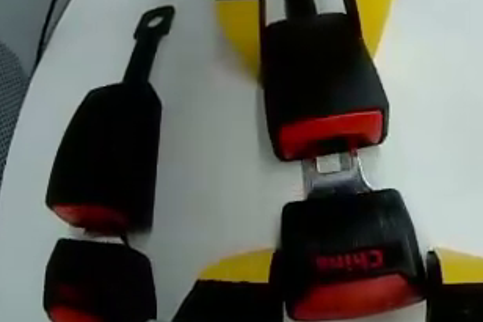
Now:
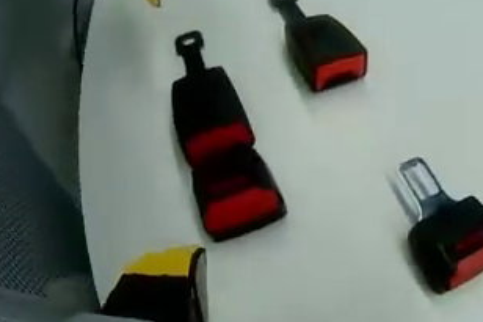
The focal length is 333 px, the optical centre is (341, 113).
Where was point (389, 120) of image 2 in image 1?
hidden
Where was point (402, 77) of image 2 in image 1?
[454, 169]
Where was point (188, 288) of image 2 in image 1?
on the gripper
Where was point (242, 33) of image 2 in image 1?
hidden
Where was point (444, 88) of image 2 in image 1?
out of view
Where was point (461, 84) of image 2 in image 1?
out of view
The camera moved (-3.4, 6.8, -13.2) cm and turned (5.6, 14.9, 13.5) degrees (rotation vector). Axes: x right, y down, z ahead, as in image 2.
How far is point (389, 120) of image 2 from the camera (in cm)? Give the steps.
In image 1: hidden, so can't triangulate
Depth by eye ≈ 26.6 cm
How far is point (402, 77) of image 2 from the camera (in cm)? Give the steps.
In image 1: (454, 169)
Lens distortion: too large to triangulate
Depth by eye ≈ 30.0 cm
